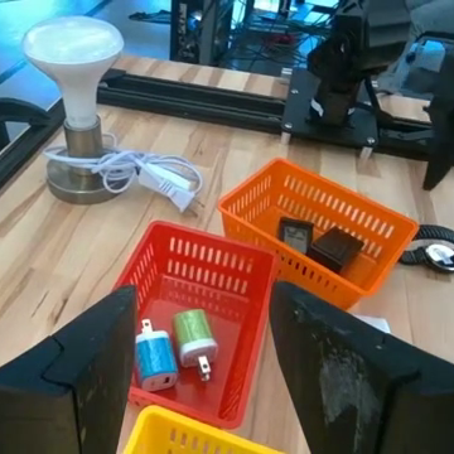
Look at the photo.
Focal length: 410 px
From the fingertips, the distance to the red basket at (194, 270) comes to 26.4 centimeters.
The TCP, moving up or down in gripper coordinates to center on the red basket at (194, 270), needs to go 10.5 centimeters down.
